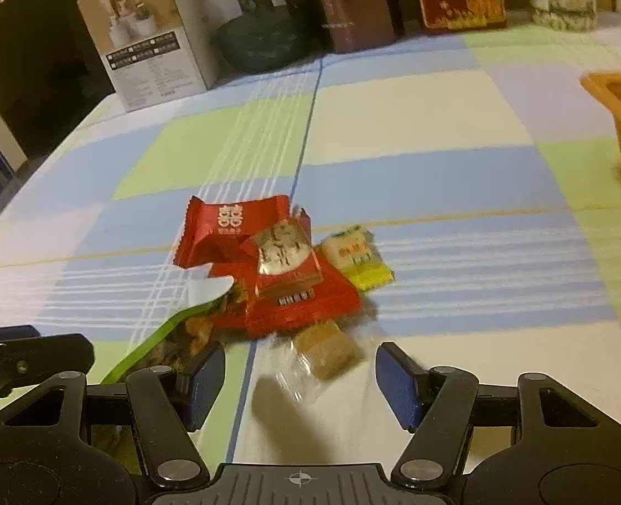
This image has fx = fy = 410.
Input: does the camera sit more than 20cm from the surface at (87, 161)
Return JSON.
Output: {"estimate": true}
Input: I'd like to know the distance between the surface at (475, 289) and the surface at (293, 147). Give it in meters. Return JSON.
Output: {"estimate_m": 0.20}
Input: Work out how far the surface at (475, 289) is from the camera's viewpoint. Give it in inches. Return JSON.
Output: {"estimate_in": 7}
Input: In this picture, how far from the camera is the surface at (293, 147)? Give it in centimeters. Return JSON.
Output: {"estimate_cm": 33}
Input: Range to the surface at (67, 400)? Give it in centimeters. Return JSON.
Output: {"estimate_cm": 7}
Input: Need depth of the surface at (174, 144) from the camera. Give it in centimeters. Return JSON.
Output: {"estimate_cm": 39}
